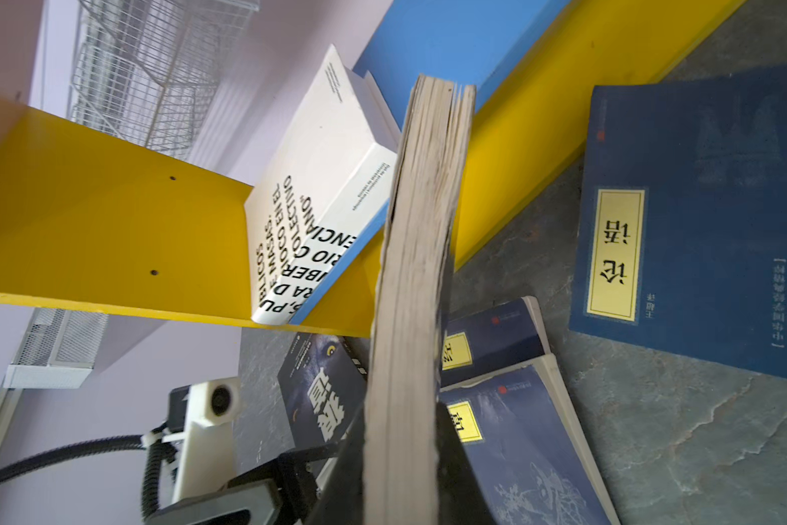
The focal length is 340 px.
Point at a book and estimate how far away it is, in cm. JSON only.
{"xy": [703, 263], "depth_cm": 22.4}
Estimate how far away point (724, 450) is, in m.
0.207
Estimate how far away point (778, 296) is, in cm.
19.8
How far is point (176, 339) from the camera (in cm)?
82.7
